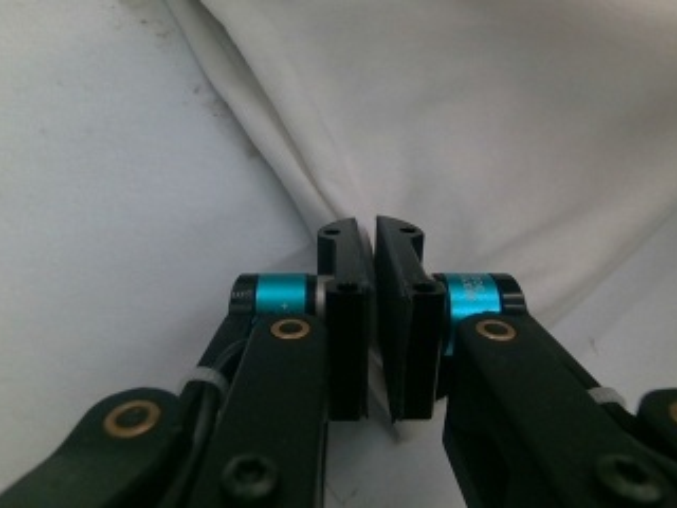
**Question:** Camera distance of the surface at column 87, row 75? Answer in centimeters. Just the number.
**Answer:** 12.9

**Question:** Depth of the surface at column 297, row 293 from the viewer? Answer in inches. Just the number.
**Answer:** 3.2

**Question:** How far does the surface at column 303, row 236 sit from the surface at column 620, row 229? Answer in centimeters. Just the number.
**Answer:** 9.0

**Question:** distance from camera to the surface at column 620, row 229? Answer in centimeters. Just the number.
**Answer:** 13.1

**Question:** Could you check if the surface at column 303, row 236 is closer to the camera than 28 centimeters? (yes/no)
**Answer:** Yes.

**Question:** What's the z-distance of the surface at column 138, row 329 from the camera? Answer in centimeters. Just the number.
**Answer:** 10.1

